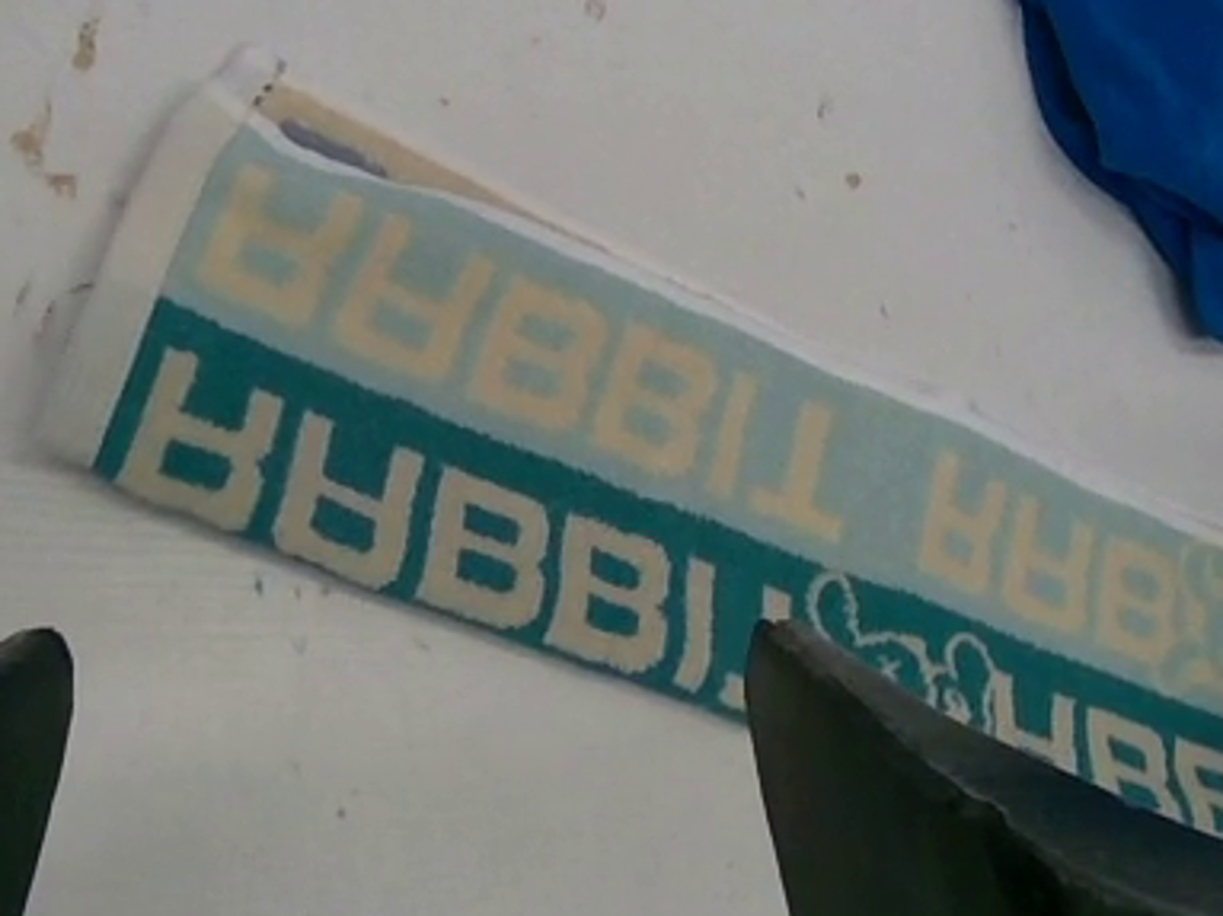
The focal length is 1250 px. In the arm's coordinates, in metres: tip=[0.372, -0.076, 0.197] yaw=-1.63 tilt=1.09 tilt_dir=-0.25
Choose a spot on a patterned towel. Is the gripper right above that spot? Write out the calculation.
Patterned towel: pixel (343, 362)
Where the gripper would land: (190, 678)
Offset right in the image ≈ 0.038 m
Offset up in the image ≈ 0.087 m
Image right, in the arm's axes = (cos(yaw), sin(yaw)) = (cos(-1.63), sin(-1.63)) = (-0.059, -0.998)
Image up, in the arm's axes = (-sin(yaw), cos(yaw)) = (0.998, -0.059)
Move = offset right × image right + offset up × image up = 0.038 × (-0.059, -0.998) + 0.087 × (0.998, -0.059) = (0.085, -0.043) m
Goal = tip + move = (0.372, -0.076) + (0.085, -0.043) = (0.457, -0.119) m
Length of the move = √(0.085² + (-0.043)²) = 0.095 m
Lined up (within 0.02 m)? 0.095 ≥ 0.02, so no
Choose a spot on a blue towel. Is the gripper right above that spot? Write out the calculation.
Blue towel: pixel (1215, 84)
Where the gripper would land: (190, 678)
Offset right in the image ≈ 0.352 m
Offset up in the image ≈ 0.214 m
Image right, in the arm's axes = (cos(yaw), sin(yaw)) = (cos(-1.63), sin(-1.63)) = (-0.059, -0.998)
Image up, in the arm's axes = (-sin(yaw), cos(yaw)) = (0.998, -0.059)
Move = offset right × image right + offset up × image up = 0.352 × (-0.059, -0.998) + 0.214 × (0.998, -0.059) = (0.193, -0.364) m
Goal = tip + move = (0.372, -0.076) + (0.193, -0.364) = (0.565, -0.440) m
Length of the move = √(0.193² + (-0.364)²) = 0.412 m
Lined up (within 0.02 m)? 0.412 ≥ 0.02, so no
